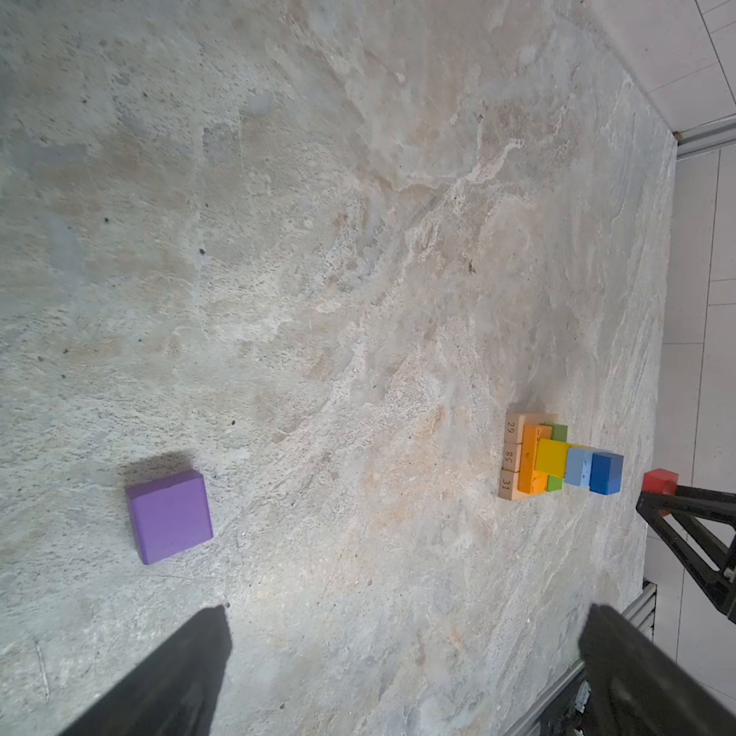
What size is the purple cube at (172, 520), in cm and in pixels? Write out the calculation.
Actual size ~ 3.3 cm
Opposite edges: (161, 478), (181, 552)
Apparent size = sqrt((181 - 161)**2 + (552 - 478)**2) = 77 px
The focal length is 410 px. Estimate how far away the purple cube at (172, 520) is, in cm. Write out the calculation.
Depth = focal length * actual size / apparent size = 410 * 3.3 / 77 = 17.6 cm
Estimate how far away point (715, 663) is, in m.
0.704
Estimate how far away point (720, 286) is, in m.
0.684
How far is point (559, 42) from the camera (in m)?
0.405
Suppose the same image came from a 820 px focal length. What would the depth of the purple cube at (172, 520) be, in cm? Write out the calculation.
Depth = focal length * actual size / apparent size = 820 * 3.3 / 77 = 35.1 cm
